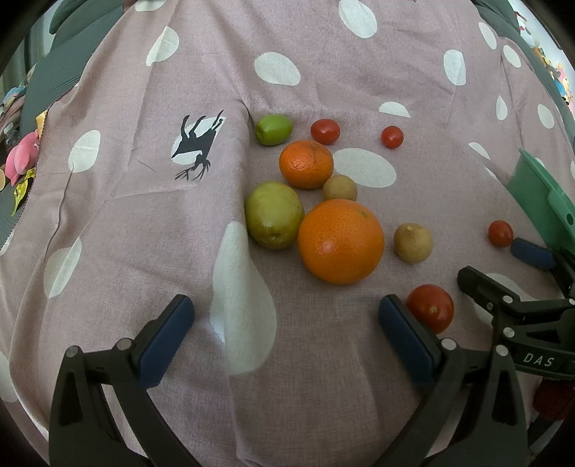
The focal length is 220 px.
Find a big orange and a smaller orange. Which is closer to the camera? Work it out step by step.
Big orange: pixel (341, 241), depth ≈ 9.5 cm
Smaller orange: pixel (306, 163), depth ≈ 14.9 cm
Depths: 9.5 < 14.9
Closer: big orange
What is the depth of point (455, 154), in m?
0.208
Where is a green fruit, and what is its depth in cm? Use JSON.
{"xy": [274, 220], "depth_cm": 11.4}
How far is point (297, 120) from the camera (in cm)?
22.4
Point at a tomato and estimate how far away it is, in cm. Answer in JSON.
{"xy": [430, 308], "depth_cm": 8.4}
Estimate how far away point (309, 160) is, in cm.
14.8
